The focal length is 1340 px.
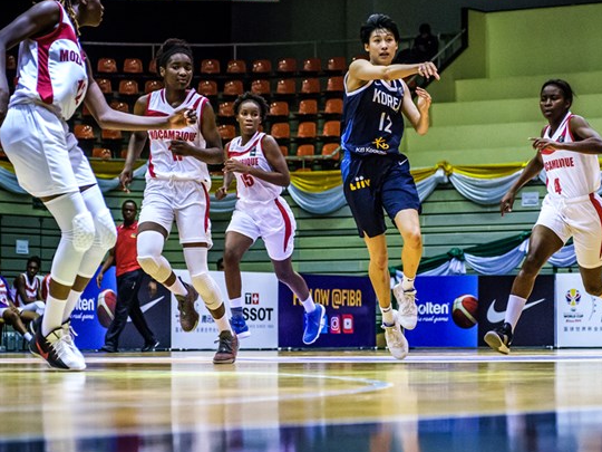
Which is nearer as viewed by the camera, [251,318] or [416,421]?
[416,421]

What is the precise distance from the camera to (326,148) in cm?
2122

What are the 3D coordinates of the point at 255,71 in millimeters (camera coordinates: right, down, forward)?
(-769, -2640, 23240)

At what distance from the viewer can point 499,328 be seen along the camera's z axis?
9761mm

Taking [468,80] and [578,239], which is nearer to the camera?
[578,239]

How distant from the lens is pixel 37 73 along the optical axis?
256 inches

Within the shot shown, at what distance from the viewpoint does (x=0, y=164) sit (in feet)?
67.0

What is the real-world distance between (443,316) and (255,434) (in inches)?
559

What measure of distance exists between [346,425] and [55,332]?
3813 millimetres

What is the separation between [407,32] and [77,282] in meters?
19.7

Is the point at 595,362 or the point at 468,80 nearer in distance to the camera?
the point at 595,362

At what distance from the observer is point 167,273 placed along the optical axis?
8.66 m

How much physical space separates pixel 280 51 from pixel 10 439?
2354 cm

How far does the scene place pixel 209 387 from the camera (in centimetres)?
486

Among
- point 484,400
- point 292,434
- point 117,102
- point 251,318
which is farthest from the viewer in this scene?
point 117,102

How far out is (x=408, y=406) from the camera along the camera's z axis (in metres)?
3.75

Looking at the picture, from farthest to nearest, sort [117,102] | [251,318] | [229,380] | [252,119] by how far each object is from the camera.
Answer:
[117,102], [251,318], [252,119], [229,380]

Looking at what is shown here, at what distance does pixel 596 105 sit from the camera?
2085 centimetres

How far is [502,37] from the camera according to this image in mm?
23502

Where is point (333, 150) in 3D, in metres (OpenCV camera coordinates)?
(0.52, -1.19, 21.17)

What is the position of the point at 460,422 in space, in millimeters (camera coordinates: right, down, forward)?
(380, 466, 3159)

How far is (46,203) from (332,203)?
45.4 ft

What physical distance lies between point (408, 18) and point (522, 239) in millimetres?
8681
